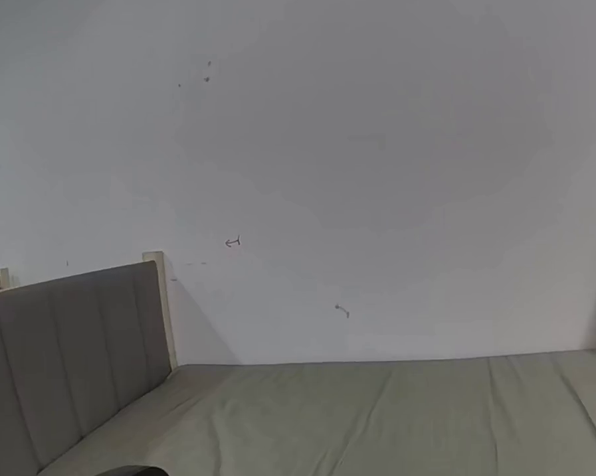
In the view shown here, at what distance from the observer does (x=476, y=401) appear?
728 millimetres

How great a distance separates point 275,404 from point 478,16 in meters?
1.29

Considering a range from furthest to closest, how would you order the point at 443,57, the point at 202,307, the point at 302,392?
the point at 202,307 > the point at 443,57 > the point at 302,392

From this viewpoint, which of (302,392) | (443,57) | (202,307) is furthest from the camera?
(202,307)

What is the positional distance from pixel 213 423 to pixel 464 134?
102.8 centimetres

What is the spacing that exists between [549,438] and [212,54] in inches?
55.25

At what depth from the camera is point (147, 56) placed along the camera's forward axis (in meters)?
1.23

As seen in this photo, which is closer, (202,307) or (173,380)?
(173,380)

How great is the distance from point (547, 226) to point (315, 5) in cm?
102.7

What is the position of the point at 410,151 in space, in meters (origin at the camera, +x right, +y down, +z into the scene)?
(0.321, -0.263, 1.065)

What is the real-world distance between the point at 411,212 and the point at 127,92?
1069 mm

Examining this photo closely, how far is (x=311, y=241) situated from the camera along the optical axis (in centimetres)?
113.3

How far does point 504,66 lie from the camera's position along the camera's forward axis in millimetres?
992

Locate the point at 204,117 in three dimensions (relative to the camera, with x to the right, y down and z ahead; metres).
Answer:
(-0.312, -0.391, 1.189)

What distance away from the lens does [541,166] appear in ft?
3.22

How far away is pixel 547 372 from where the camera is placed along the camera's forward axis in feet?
2.65

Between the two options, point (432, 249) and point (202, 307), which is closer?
point (432, 249)

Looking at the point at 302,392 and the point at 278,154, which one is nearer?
the point at 302,392

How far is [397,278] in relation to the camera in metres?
1.08

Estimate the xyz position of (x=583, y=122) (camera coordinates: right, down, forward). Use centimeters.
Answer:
(87.3, -41.3, 94.0)

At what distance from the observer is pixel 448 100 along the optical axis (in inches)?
40.77

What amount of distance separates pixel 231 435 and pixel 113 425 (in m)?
0.32

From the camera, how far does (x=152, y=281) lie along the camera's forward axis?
1.15m
